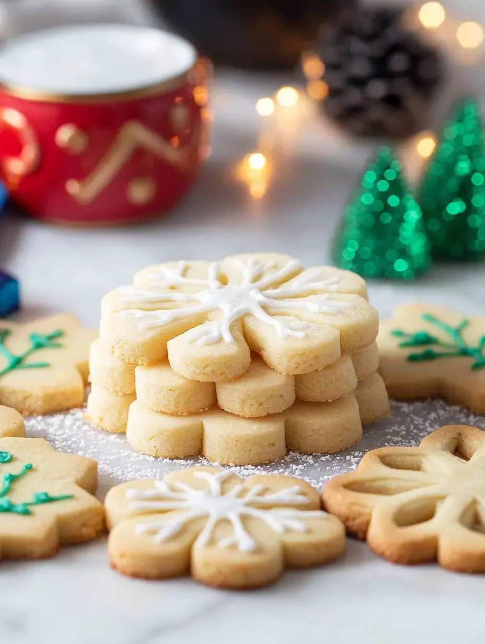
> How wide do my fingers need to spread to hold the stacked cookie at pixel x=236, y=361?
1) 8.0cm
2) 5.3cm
1) 8.0cm
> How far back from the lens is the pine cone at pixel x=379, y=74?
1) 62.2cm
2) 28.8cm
1) 62.2cm
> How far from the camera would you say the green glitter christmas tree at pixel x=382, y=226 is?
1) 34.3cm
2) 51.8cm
2) 51.8cm
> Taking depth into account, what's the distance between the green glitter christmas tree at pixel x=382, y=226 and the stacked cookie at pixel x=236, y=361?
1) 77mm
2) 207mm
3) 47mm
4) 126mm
4) 126mm
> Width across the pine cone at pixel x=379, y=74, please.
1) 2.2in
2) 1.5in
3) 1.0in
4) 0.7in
1) 2.2in
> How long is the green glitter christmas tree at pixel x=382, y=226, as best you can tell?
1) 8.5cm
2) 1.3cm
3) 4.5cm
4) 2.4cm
3) 4.5cm
